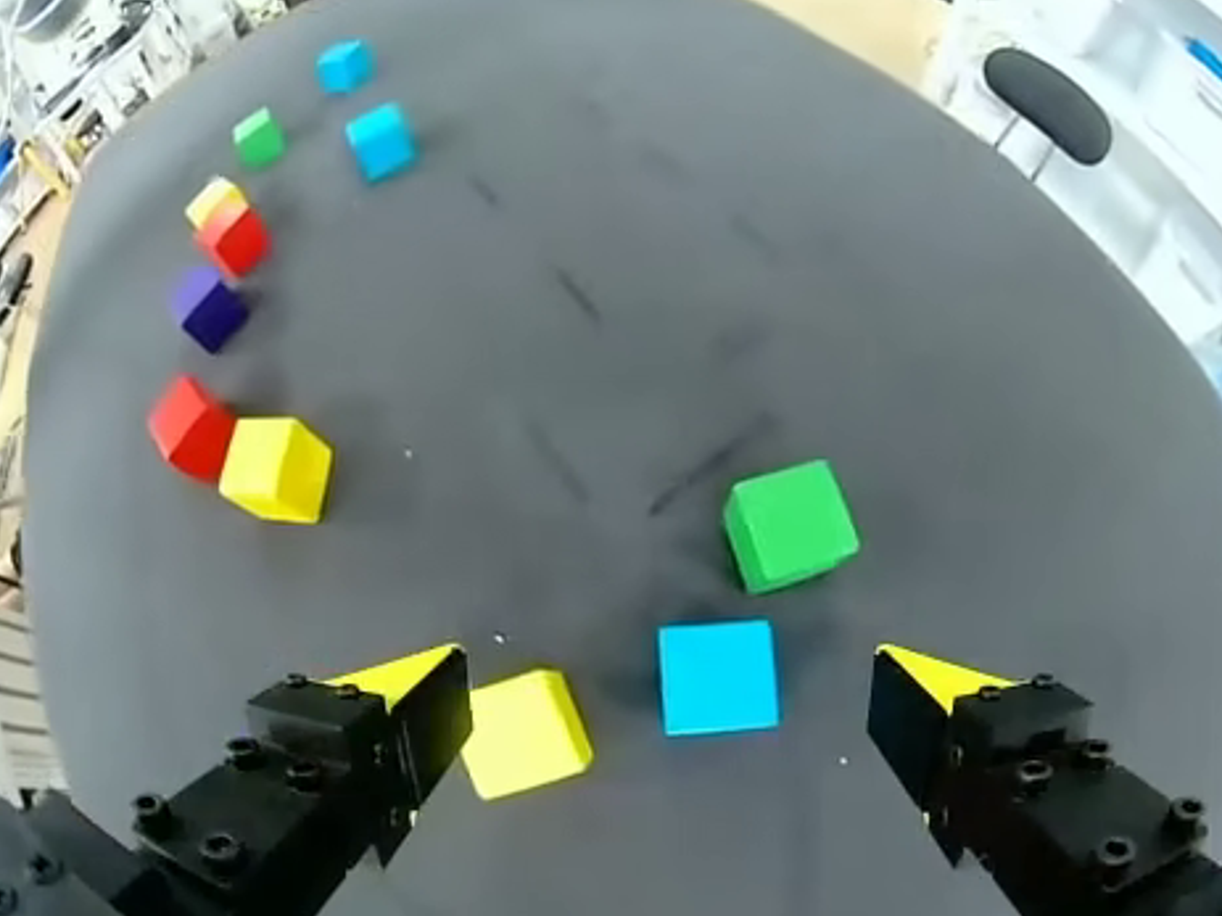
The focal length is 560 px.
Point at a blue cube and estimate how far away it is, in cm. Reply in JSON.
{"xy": [716, 674], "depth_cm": 13.8}
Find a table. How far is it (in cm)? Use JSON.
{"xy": [671, 241], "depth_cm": 23.3}
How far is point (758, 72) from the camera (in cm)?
30.1
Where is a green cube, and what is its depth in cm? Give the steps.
Position in the image: (790, 523)
Edge pixels: (771, 473), (806, 578)
Size in the image = √((806 - 771)² + (578 - 473)²) = 111 px
True size ≈ 3.2 cm
Distance from the camera = focal length × true size / size in the image = 560 × 3.2 / 111 = 16.1 cm
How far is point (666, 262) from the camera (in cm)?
22.9
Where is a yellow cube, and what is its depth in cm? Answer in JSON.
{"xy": [526, 729], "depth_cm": 13.0}
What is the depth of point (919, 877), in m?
0.140
